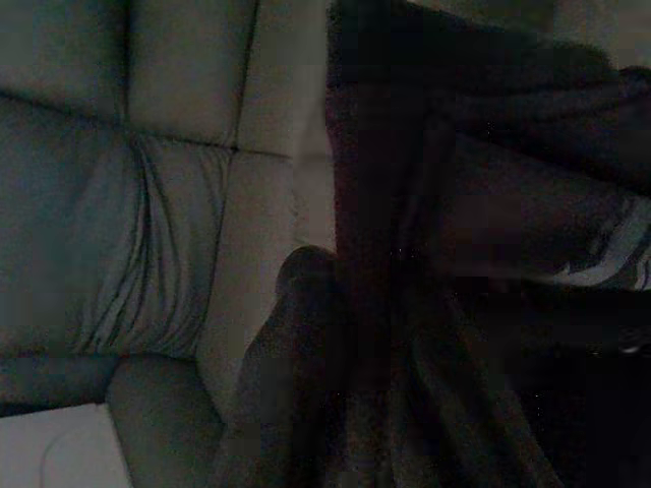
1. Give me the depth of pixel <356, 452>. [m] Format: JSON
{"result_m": 0.067}
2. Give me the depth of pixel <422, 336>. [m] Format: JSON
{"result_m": 0.065}
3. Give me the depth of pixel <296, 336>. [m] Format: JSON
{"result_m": 0.065}
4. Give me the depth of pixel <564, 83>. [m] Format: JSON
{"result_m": 0.076}
